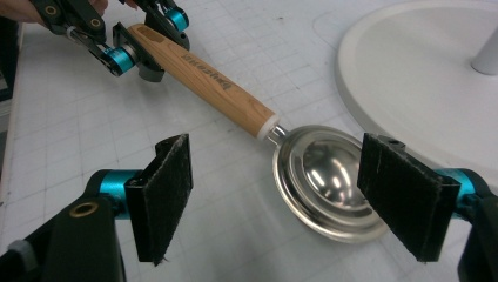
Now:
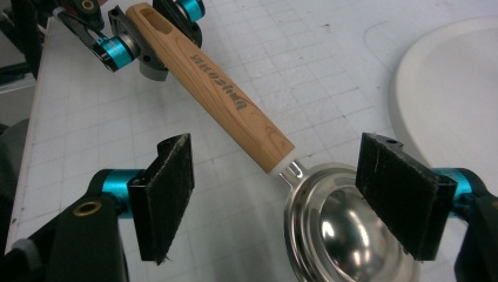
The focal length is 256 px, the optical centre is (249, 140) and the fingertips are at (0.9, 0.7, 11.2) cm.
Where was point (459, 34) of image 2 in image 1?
[389, 16]
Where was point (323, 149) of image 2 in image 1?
[281, 115]
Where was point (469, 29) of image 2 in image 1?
[396, 12]
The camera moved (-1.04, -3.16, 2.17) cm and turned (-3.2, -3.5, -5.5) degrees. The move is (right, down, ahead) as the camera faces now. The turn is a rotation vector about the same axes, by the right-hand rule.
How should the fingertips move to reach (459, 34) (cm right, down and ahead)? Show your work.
Same point in image 1: (389, 16)
Lens distortion: small
Corrected for the turn = (389, 16) rotated by (3.2, 3.5, 5.5) degrees = (427, 9)
Shift in x = 427 - 459 = -32 px
Pixels from centre = 427 - 249 = 178 px
Depth = (focal length * move right - pixels from centre * move ahead) / shift = (256 * (-1.04) - 178 * 2.17) / (-32) = (-266.24 - 386.26) / (-32) = -652.5 / (-32) = 20.4 cm
Right of the camera ~ 16.9 cm
Down from the camera ~ -8.5 cm
Offset = (right, down, depth) - fingertips = (16.9, -8.5, 20.4) - (0.9, 0.7, 11.2) = (16.0, -9.2, 9.2) cm
Would closing now pinch that exact spot? no
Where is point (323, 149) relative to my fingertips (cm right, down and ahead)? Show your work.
Same point in image 1: (281, 115)
Lens distortion: small
Corrected for the turn = (281, 115) rotated by (3.2, 3.5, 5.5) degrees = (300, 104)
Shift in y = 104 - 149 = -45 px
Pixels from centre = 104 - 140 = -36 px
Depth = (focal length * move down - pixels from centre * move ahead) / shift = (256 * (-3.16) - (-36) * 2.17) / (-45) = (-808.96 - (-78.12)) / (-45) = -730.84 / (-45) = 16.2 cm
Right of the camera = (x - centre x) * depth / focal length = (323 - 249) * 16.2 / 256 = 4.7 cm
Down from the camera = (y - centre y) * depth / focal length = (149 - 140) * 16.2 / 256 = 0.6 cm
Offset = (right, down, depth) - fingertips = (4.7, 0.6, 16.2) - (0.9, 0.7, 11.2) = (3.8, -0.1, 5.0) cm
Would closing now pinch that exact spot? no
